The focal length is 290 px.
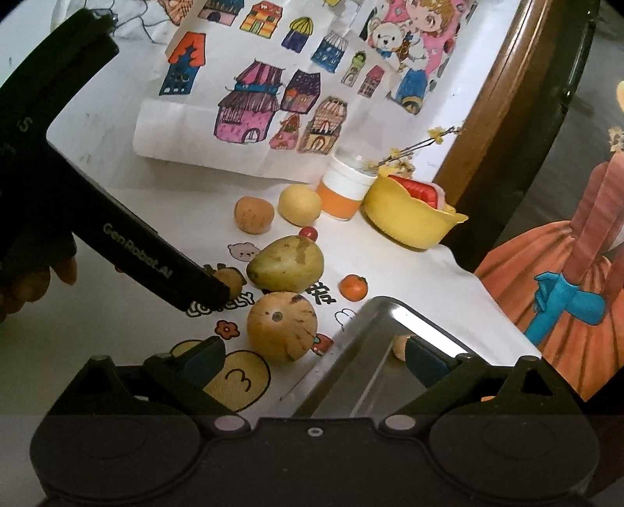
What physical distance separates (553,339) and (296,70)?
906mm

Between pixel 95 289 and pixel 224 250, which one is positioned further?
pixel 224 250

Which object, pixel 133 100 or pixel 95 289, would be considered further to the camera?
pixel 133 100

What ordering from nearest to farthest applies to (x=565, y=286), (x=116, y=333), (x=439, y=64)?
(x=116, y=333) → (x=439, y=64) → (x=565, y=286)

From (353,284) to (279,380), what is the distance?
146 mm

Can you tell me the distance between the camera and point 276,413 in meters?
0.168

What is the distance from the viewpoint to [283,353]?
18.5 cm

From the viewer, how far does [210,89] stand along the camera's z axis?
10.91 inches

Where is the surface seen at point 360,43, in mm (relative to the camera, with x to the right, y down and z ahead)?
(68, -340, 340)

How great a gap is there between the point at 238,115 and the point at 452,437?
1.238ft

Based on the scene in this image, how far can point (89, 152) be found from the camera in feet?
0.767

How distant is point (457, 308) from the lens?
421 millimetres

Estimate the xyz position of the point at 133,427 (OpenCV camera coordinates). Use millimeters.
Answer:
(-39, 34, 46)

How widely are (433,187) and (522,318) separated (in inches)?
21.27

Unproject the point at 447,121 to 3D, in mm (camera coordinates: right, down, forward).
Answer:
(314, -349, 574)

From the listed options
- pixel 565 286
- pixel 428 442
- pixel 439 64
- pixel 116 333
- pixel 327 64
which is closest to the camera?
pixel 428 442

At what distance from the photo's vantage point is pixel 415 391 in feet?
0.770

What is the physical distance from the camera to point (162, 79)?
236 millimetres

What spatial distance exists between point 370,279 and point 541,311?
2.114ft

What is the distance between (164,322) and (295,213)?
0.789 feet

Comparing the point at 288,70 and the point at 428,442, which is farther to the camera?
the point at 288,70

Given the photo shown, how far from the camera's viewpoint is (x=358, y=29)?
0.322 metres

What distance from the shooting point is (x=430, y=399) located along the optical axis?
2.50 inches
